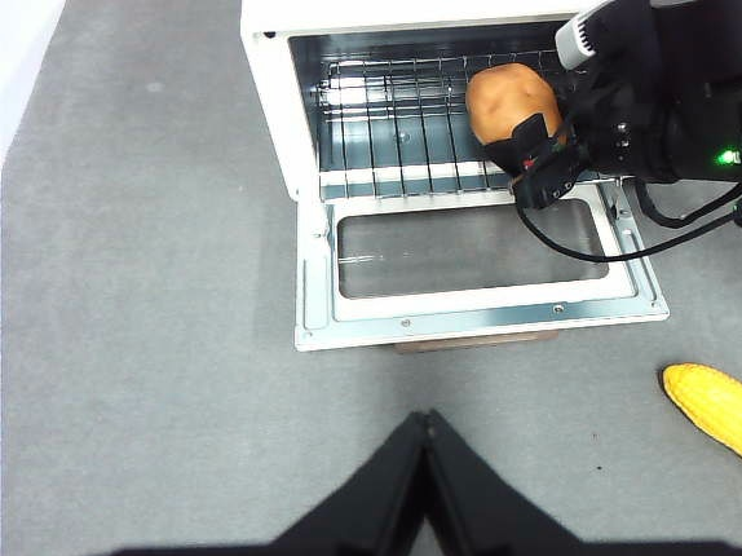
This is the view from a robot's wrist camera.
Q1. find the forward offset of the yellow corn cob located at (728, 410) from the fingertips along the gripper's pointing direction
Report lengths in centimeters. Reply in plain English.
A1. The gripper's remaining advance to be level with the yellow corn cob located at (728, 410) is 27.3 centimeters.

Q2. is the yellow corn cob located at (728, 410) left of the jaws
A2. no

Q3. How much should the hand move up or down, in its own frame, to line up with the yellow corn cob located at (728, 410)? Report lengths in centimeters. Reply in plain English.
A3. The up/down move of the end effector in its own frame that lines it up with the yellow corn cob located at (728, 410) is 14.8 centimeters down.

